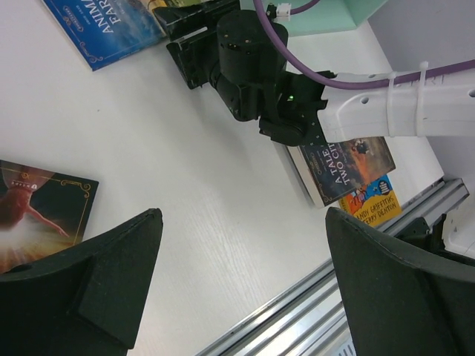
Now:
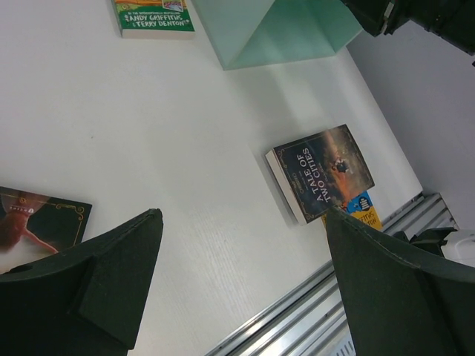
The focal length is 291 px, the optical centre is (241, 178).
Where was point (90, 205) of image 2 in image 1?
[96, 182]
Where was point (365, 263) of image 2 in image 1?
on the gripper
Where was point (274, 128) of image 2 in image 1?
hidden
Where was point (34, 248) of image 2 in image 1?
[38, 226]
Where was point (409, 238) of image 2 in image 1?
[429, 224]
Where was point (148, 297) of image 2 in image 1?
[158, 280]
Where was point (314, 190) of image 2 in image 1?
[332, 172]
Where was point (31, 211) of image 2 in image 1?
[34, 186]
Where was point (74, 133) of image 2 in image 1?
[79, 106]
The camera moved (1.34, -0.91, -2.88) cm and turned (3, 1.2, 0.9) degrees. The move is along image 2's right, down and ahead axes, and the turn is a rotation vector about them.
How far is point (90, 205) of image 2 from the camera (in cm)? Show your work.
Match in image 1: (96, 182)
Lens distortion: small
Without the rotation = (96, 182) rotated by (-3, -1.2, -0.9) degrees = (88, 200)
Parallax in y = 200 - 205 = -5 px, too small to triangulate
Depth: about 38.2 cm
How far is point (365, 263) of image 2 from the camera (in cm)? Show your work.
Match in image 1: it moves with the camera, so can't triangulate
Depth: about 9.9 cm
